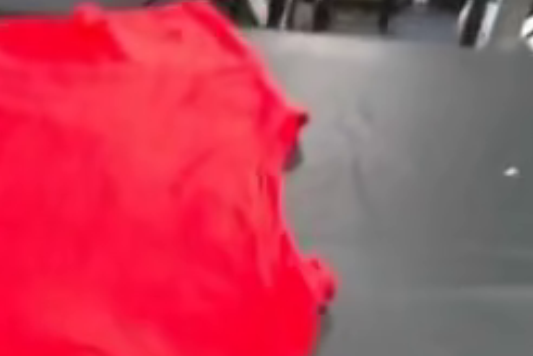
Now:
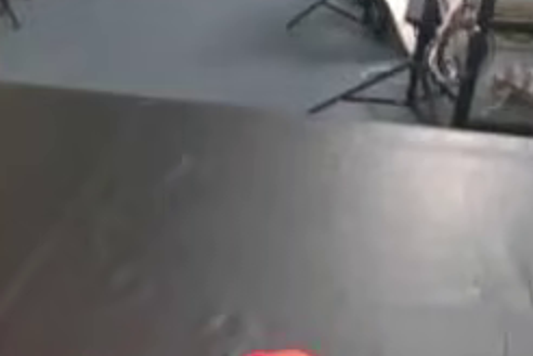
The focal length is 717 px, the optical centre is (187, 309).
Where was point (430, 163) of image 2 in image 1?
[292, 53]
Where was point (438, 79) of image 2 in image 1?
hidden
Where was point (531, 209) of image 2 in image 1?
[367, 79]
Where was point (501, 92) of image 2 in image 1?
hidden
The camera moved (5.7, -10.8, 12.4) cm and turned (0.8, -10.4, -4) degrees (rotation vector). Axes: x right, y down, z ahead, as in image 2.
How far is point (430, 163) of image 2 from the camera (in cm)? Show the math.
Match in image 1: (292, 53)
Lens distortion: small
Corrected for the turn = (292, 53) rotated by (-0.8, 10.4, 4) degrees = (448, 65)
Disparity in y = 65 − 163 = -98 px
Pixels from centre = 65 − 309 = -244 px
Depth = (focal length × move down − pixels from centre × move ahead) / disparity = (717 × (-10.8) − (-244) × 12.4) / (-98) = (-7743.6 − (-3025.6)) / (-98) = -4718 / (-98) = 48.1 cm
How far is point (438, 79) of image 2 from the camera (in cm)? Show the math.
Match in image 1: hidden, so can't triangulate
Depth by eye ≈ 221.7 cm
